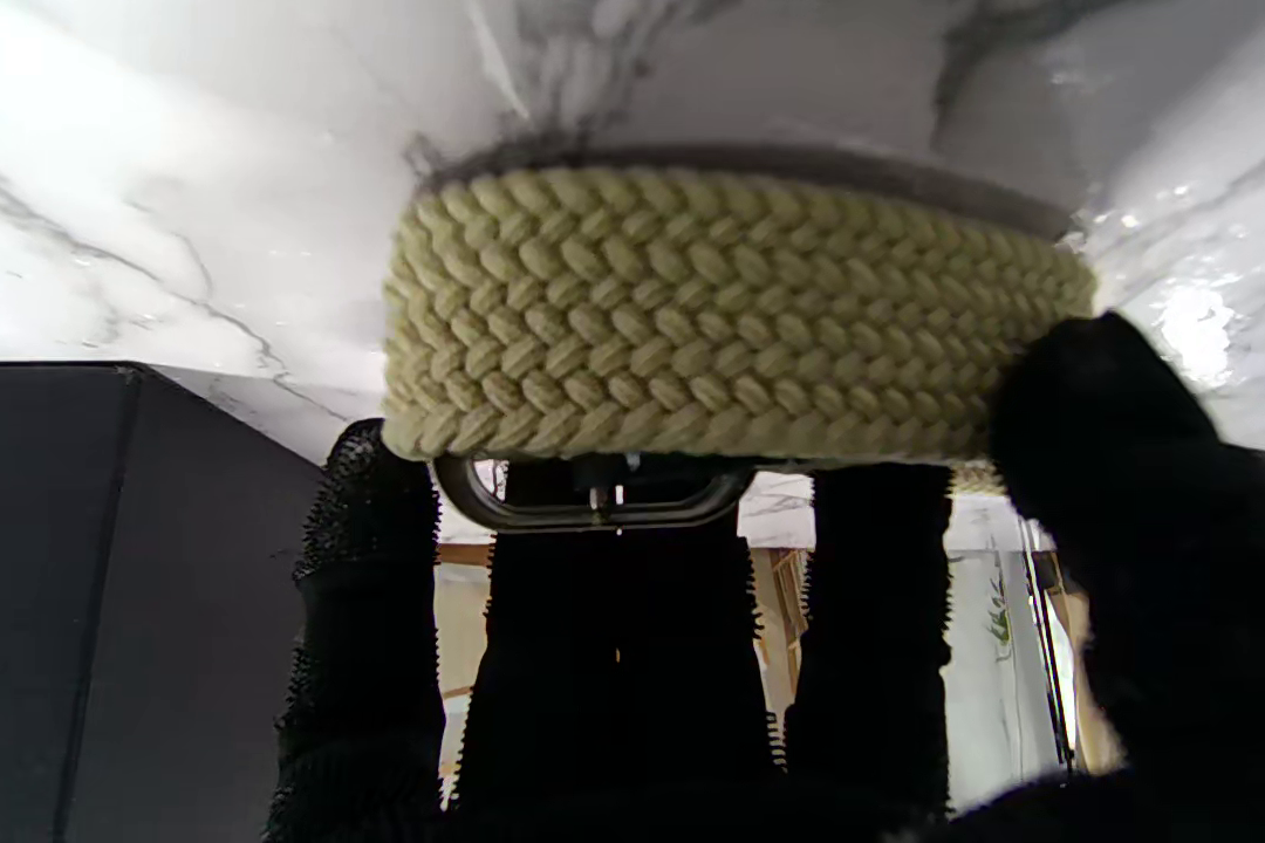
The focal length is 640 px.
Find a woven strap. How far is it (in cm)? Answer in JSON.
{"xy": [662, 312], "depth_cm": 7.2}
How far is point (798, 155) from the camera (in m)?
0.080
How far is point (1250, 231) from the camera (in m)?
0.104
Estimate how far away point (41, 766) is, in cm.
11.1
